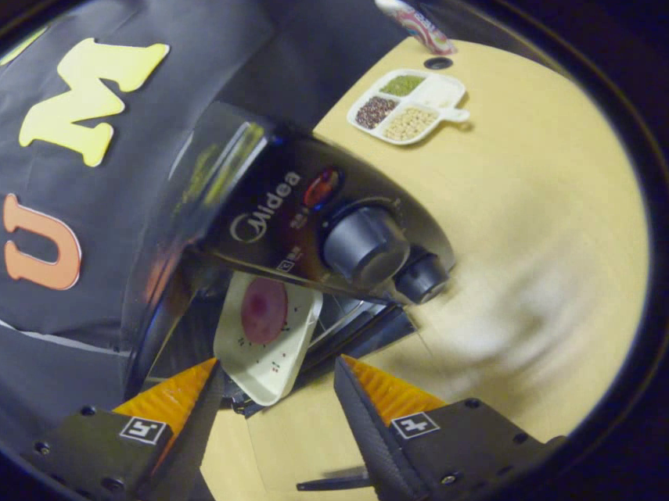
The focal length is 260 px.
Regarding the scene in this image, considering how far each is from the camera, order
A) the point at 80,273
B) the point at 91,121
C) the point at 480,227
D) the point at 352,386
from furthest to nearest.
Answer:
the point at 80,273 → the point at 91,121 → the point at 480,227 → the point at 352,386

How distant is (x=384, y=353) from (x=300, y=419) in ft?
0.482

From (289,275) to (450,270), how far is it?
0.558 ft

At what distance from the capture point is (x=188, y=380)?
0.091 m

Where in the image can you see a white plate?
(271, 346)

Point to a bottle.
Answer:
(411,18)

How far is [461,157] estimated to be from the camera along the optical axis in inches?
8.83

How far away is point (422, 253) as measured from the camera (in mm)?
137

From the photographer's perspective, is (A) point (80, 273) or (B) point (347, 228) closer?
(B) point (347, 228)

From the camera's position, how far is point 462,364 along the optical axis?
170 millimetres

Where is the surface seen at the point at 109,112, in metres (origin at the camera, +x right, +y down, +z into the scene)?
(-0.494, -0.406, 0.315)

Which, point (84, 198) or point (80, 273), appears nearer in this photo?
point (84, 198)

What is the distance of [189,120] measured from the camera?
452 millimetres

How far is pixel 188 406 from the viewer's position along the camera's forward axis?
69mm

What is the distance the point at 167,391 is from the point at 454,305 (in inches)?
8.54

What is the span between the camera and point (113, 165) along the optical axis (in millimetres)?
371

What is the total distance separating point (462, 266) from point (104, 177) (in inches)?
26.80

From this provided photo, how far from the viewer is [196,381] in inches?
3.62

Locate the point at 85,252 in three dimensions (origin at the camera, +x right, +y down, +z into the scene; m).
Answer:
(-0.608, -0.009, 0.389)
